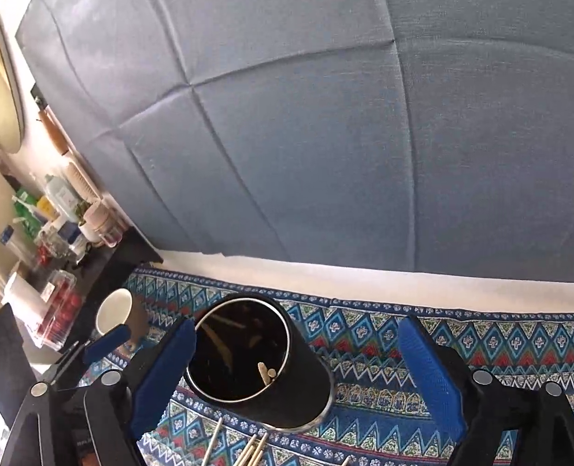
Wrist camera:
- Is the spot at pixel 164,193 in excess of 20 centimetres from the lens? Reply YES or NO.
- YES
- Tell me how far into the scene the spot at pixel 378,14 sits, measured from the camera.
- 15.6 centimetres
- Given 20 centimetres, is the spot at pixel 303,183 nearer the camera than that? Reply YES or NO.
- NO
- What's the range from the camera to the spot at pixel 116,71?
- 27.3 centimetres
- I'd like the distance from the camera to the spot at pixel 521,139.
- 17.4 centimetres
